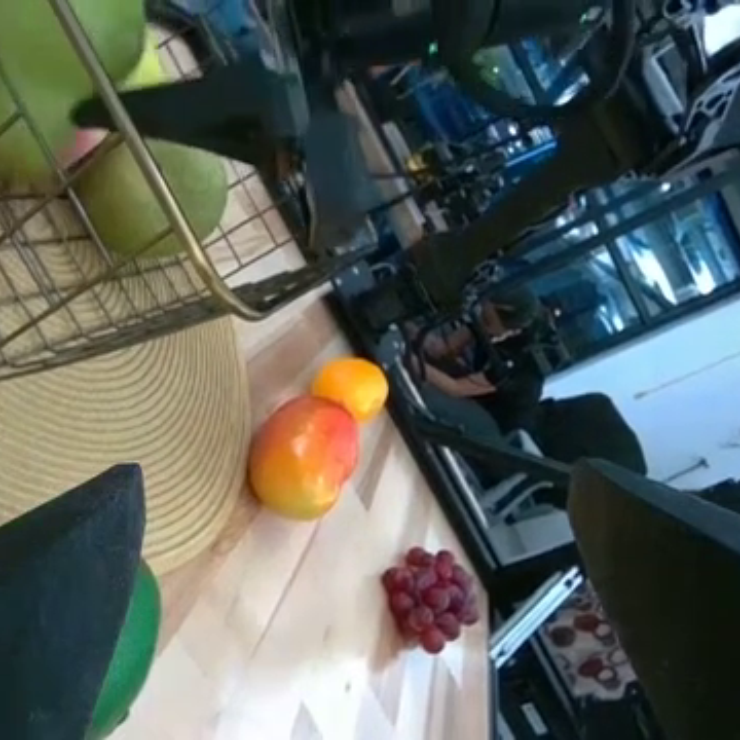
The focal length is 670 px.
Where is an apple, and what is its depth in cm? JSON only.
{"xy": [305, 440], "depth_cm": 40.1}
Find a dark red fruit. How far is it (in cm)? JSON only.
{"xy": [434, 640], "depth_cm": 51.6}
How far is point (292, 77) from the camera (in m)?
0.234
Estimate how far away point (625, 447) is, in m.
2.417
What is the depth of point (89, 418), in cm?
30.6
